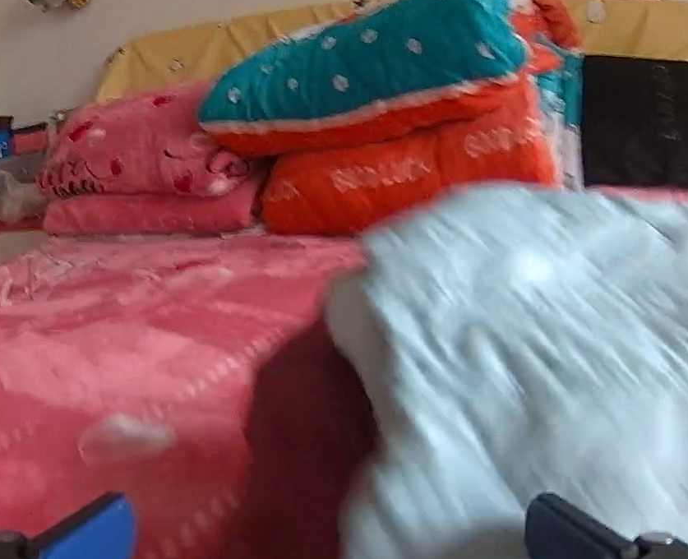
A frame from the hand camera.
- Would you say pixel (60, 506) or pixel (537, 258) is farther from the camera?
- Pixel (60, 506).
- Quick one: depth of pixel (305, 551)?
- 18.1 cm.
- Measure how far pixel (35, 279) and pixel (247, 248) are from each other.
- 39.7 cm.
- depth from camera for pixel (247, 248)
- 109.1 cm.
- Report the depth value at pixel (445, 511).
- 14.1 cm.
